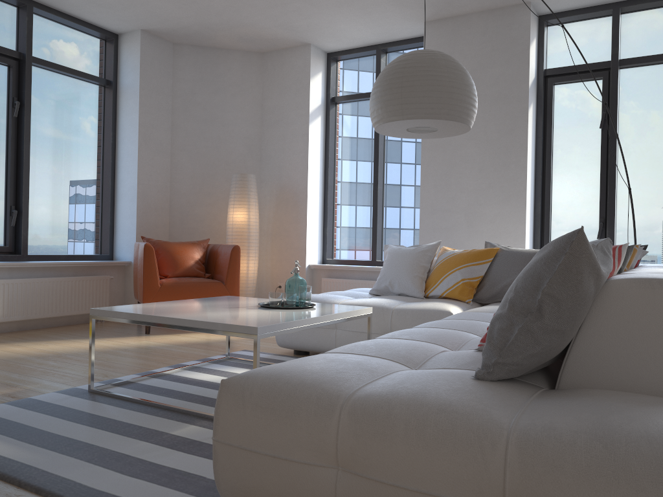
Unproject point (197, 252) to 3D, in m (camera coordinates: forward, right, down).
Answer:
(5.55, -1.30, 0.03)

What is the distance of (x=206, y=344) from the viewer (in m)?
4.54

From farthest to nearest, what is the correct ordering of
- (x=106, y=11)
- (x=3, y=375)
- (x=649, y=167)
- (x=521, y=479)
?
(x=106, y=11)
(x=649, y=167)
(x=3, y=375)
(x=521, y=479)

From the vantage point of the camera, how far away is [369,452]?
4.54ft

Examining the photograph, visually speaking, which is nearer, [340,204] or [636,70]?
[636,70]

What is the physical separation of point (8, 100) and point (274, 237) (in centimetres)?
288

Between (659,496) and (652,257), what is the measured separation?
4.48 metres

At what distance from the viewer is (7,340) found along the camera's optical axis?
454cm

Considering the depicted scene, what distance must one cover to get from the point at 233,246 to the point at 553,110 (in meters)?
3.26

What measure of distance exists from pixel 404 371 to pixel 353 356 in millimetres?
225

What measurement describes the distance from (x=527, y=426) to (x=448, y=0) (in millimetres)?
4662

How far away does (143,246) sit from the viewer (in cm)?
497

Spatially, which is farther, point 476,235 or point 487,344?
point 476,235

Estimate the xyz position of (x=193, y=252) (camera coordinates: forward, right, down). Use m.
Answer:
(5.52, -1.32, 0.04)

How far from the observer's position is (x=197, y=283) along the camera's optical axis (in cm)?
516

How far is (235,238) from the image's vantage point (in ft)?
19.6

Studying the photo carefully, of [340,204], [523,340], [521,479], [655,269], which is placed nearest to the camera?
[521,479]

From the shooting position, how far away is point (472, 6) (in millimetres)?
5197

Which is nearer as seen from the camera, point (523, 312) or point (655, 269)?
point (523, 312)

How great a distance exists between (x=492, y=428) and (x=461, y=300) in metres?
2.78

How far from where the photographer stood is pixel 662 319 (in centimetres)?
152

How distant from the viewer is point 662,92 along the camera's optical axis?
4.96 metres

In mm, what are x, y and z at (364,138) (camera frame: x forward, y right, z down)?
(6408, 372, -1225)
